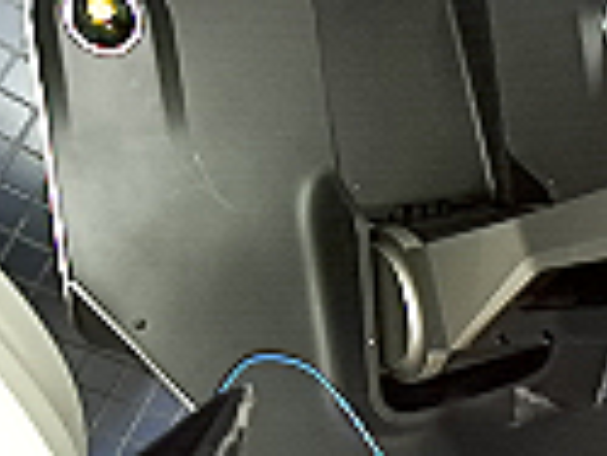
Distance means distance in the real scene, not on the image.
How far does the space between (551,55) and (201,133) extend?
1.261 ft

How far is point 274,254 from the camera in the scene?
36.5cm

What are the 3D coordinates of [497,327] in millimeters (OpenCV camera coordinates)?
(125, 64, 276)

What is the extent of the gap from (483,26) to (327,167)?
237mm

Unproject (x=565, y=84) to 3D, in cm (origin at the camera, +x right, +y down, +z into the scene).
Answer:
(28.6, -15.7, 47.2)

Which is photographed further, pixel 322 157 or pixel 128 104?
pixel 322 157

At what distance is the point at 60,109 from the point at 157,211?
100 mm

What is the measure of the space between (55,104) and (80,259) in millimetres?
115

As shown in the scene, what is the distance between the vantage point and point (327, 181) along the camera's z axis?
0.373m

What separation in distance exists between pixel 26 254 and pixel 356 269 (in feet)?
1.531

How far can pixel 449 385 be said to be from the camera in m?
0.409

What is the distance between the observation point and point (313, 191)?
1.223 ft

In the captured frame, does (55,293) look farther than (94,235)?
Yes

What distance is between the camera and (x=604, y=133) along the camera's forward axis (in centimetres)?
48.8

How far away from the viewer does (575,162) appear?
1.549ft

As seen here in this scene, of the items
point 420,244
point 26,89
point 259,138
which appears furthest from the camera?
point 26,89

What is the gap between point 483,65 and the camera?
455mm

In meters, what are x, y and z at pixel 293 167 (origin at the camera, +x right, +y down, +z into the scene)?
(-0.009, -0.052, 0.374)

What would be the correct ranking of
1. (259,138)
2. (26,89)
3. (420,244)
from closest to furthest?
(420,244) < (259,138) < (26,89)

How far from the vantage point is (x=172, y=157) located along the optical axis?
346mm

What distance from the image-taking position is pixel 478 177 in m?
0.461

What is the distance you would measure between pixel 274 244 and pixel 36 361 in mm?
190

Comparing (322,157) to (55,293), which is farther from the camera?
(55,293)
